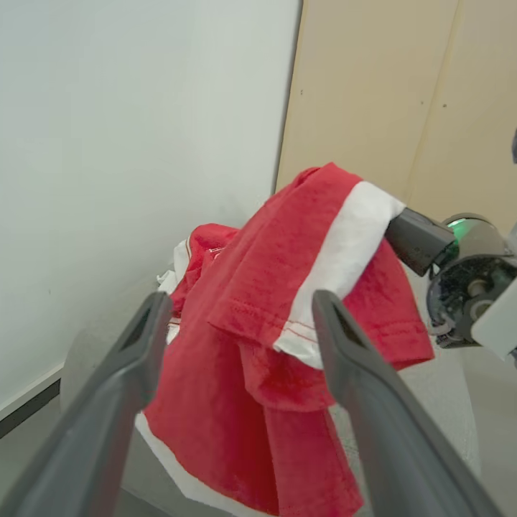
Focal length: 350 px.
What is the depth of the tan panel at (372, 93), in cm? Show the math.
Actual size ≈ 50.6 cm
Opposite edges: (292, 81), (430, 102)
Apparent size = √((430 - 292)² + (102 - 81)²) = 140 px
Depth = focal length · actual size / apparent size = 350 · 50.6 / 140 = 126.5 cm
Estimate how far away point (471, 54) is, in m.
1.12
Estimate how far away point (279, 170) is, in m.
1.53
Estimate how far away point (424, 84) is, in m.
1.20
